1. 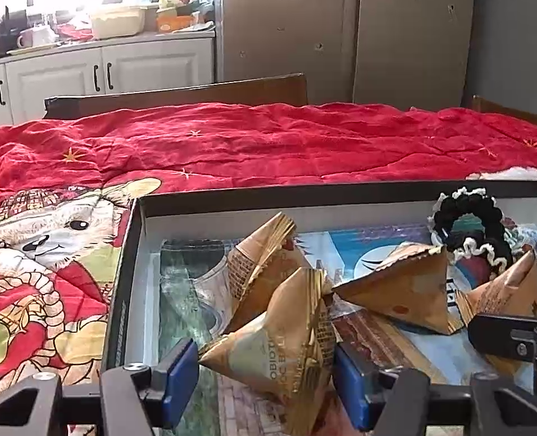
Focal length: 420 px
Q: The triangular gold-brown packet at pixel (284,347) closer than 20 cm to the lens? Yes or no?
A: Yes.
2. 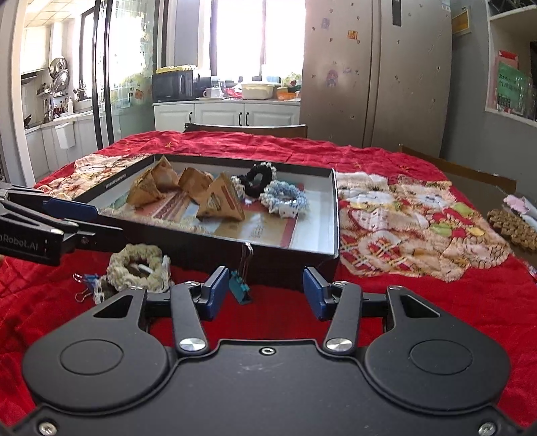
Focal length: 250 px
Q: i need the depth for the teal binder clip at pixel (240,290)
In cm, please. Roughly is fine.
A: 19
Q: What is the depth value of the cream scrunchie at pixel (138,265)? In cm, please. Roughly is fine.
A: 20
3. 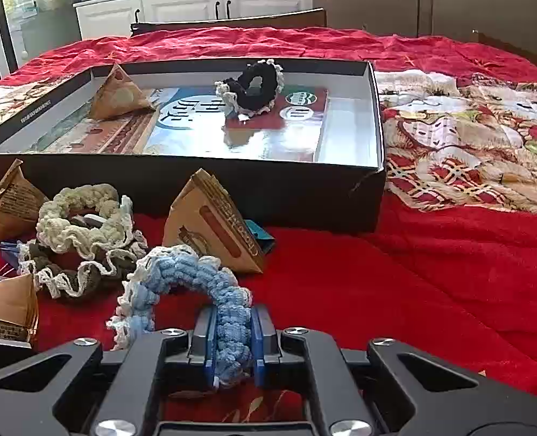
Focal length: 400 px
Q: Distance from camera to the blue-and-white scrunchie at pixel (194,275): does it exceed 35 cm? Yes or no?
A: No.
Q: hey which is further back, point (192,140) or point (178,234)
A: point (192,140)
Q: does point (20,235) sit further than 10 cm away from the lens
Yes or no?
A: Yes.
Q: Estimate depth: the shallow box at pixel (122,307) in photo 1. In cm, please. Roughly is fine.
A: 17
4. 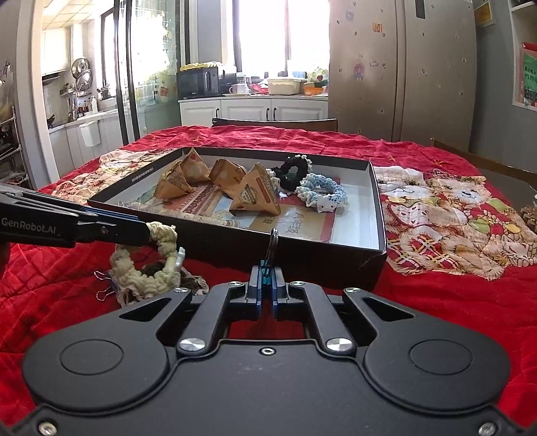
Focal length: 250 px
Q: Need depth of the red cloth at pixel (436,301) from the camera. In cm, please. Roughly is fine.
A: 16
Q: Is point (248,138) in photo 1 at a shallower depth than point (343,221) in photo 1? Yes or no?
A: No.
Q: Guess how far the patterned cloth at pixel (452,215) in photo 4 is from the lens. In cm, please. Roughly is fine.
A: 27
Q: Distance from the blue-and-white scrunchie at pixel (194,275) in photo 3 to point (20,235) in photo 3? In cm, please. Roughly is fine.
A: 16
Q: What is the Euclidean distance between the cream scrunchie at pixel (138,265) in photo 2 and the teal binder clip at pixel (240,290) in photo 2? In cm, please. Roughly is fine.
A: 9
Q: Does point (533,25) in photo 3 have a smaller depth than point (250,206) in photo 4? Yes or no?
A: No.
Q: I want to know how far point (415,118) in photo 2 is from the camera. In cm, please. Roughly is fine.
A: 121
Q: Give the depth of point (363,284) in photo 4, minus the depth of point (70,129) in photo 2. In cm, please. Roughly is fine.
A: -193
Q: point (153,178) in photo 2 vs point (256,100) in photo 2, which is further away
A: point (256,100) in photo 2
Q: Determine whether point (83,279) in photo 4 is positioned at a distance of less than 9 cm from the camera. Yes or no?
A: No.
